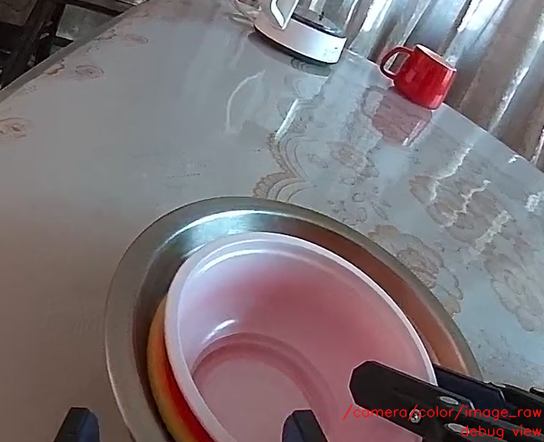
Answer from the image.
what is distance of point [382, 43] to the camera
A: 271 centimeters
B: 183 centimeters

B

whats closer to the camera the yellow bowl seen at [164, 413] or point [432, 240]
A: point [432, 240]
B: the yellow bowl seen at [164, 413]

B

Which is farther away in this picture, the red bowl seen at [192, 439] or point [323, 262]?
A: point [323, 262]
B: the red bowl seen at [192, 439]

A

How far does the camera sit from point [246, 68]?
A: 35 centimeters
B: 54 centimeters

B

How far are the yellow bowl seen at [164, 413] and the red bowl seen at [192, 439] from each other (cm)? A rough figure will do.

1 centimeter

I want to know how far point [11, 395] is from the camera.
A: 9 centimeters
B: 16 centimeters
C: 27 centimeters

B

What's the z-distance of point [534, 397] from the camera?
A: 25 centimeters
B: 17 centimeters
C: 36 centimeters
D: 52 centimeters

B

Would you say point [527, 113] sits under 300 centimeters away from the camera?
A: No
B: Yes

B

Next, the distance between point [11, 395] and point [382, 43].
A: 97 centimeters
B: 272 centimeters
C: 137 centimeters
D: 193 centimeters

D

